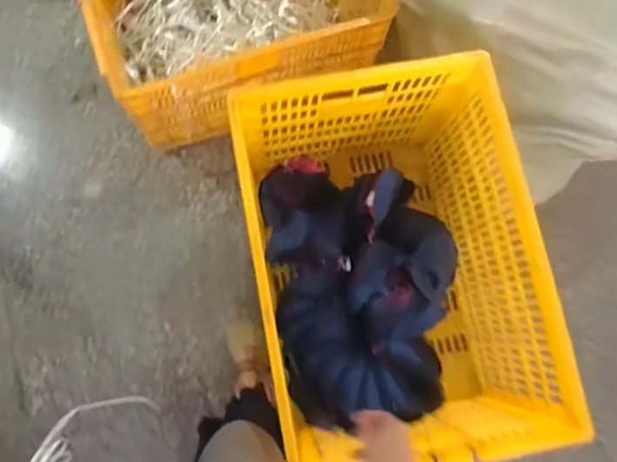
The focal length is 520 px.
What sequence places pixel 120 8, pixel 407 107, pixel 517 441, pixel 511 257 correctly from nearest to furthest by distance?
pixel 517 441, pixel 511 257, pixel 407 107, pixel 120 8

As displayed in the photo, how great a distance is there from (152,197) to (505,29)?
862mm

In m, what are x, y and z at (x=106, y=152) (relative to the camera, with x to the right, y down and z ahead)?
(-0.502, -0.194, 1.285)

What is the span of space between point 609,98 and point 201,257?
3.231 ft

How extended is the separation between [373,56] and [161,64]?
482 mm

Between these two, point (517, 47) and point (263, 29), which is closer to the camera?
point (517, 47)

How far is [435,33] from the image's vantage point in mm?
1115

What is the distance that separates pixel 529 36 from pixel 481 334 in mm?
623

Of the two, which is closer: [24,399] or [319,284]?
[319,284]

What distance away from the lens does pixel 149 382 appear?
46.89 inches

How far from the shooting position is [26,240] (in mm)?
1246

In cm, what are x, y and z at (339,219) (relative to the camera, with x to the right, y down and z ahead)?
(7.2, -2.8, 122.9)

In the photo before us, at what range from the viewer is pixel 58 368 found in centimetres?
119.2

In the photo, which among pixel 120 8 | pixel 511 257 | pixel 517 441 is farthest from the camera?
pixel 120 8

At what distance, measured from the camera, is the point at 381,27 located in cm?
110.4

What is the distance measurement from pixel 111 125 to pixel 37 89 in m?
0.231

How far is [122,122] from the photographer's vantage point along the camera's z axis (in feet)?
4.239

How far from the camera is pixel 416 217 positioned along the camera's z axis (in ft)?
3.820

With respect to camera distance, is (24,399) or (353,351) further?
(24,399)

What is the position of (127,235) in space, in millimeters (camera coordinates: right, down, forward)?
(-441, 12, 1262)

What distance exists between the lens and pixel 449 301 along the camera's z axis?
1247 mm

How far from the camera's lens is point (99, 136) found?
1.292m

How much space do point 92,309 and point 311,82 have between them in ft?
2.441
